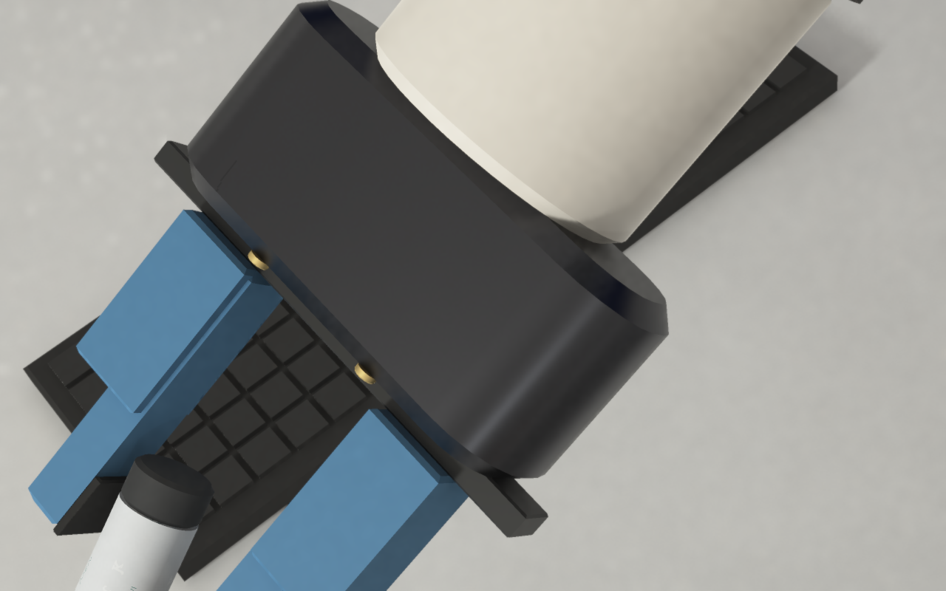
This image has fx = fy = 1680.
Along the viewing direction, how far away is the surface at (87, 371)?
28.2 inches.
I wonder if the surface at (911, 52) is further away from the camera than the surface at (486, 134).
Yes.
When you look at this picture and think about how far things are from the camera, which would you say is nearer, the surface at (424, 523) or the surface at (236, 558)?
The surface at (424, 523).
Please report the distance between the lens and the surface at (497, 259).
12.4 inches.
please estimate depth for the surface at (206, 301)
13.8 inches.
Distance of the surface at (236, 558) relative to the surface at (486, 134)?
15.8 inches.
